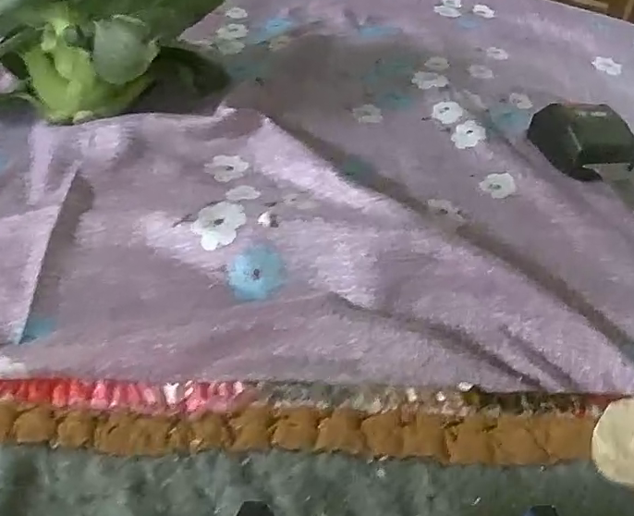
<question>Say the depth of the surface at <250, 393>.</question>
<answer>17.4 centimetres</answer>
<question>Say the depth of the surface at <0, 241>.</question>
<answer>24.1 centimetres</answer>
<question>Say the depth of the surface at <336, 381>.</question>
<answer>17.9 centimetres</answer>
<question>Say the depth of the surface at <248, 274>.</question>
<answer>21.8 centimetres</answer>
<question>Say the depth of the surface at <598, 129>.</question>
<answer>27.6 centimetres</answer>
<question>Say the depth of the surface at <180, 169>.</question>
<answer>26.9 centimetres</answer>
